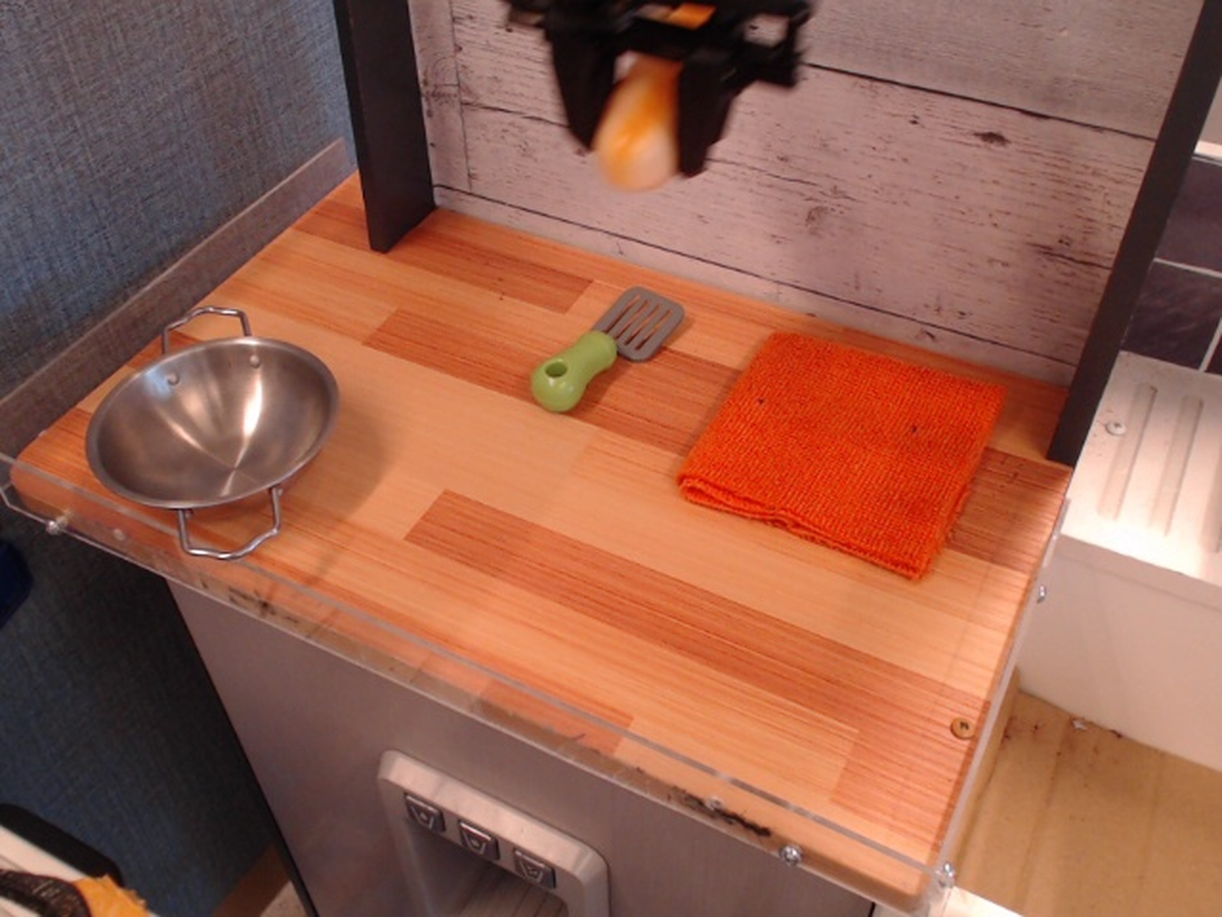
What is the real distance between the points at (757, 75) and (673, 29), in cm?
3.2
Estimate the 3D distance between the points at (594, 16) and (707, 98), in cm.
4.7
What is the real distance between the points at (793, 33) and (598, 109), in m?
0.08
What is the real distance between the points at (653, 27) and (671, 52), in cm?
1.0
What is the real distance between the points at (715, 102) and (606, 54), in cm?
5.0
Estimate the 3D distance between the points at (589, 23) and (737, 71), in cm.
5.1
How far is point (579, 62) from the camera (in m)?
0.39
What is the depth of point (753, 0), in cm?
35.8
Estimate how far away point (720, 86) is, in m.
0.37
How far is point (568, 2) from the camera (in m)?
0.38
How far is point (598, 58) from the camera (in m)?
0.40
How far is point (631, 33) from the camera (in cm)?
38.0
